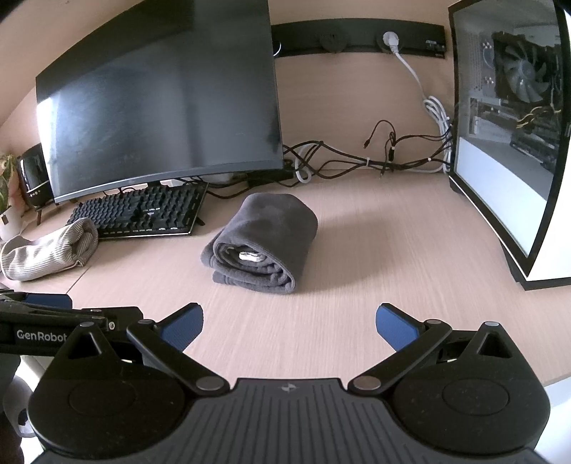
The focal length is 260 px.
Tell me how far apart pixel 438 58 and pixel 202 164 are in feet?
1.832

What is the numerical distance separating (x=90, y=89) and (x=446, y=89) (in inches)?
31.43

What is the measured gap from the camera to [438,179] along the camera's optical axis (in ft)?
1.704

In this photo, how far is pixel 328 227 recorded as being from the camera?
0.418 metres

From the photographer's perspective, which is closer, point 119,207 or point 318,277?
point 318,277

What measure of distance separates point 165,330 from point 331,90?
0.570 meters

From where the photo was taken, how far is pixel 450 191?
473mm

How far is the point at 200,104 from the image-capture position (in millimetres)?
396

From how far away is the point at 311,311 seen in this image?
28.2 centimetres

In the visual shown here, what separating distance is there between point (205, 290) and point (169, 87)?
0.358 meters

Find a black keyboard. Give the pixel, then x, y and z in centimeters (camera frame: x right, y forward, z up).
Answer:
(142, 212), at (-28.3, 48.5, 6.0)

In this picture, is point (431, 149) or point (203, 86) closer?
point (203, 86)

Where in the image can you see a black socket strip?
[357, 36]

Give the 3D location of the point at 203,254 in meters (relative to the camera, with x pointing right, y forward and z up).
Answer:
(-0.100, 0.329, -0.016)

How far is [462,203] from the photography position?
1.409 feet

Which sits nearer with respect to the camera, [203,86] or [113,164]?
[203,86]

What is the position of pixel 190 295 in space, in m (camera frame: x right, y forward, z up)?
(-0.118, 0.325, -0.070)

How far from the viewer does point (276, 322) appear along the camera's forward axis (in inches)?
10.84

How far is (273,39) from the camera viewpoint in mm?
450
